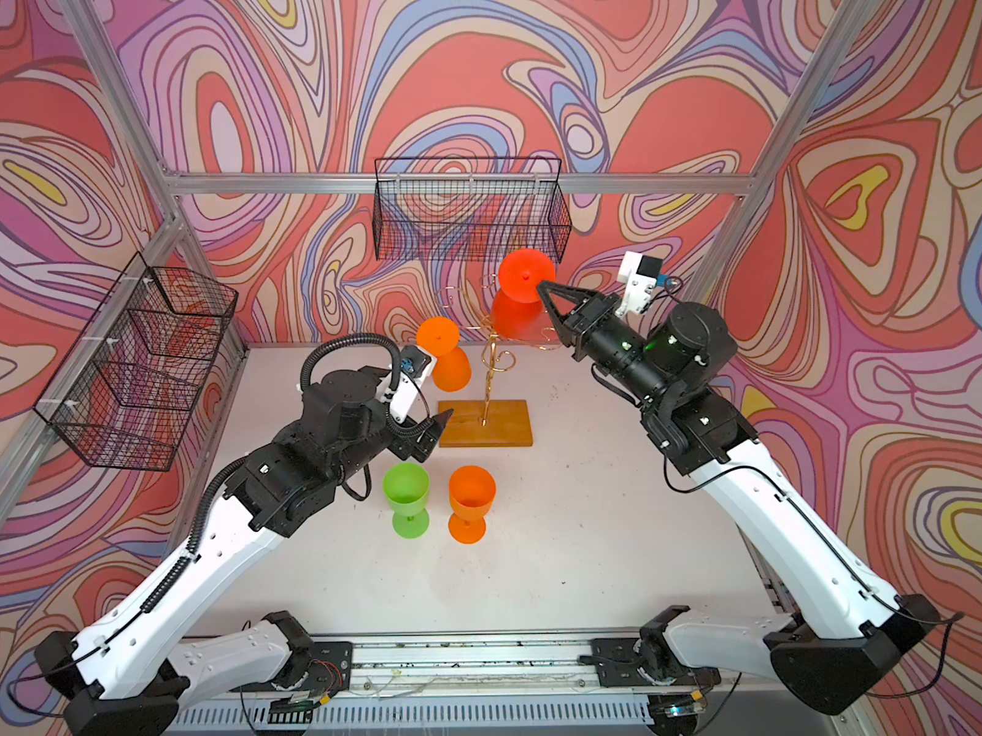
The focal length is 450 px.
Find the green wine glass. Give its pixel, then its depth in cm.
(408, 483), 83.7 cm
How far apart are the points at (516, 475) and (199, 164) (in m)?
0.918
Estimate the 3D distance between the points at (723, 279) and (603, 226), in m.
0.320
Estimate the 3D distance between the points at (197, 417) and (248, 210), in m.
0.491
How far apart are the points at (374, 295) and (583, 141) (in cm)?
58.7
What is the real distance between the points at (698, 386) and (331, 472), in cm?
39.6
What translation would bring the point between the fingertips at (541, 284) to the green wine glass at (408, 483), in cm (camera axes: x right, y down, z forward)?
-19.0, 31.4, 24.2
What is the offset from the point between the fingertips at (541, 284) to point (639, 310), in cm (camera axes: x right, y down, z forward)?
11.2, 4.1, -4.2
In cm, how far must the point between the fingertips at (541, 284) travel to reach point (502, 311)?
13.4
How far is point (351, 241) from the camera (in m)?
1.055
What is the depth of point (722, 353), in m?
0.427
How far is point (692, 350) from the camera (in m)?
0.438
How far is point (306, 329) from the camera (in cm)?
123.6
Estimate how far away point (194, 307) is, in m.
1.026
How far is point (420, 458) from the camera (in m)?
0.596
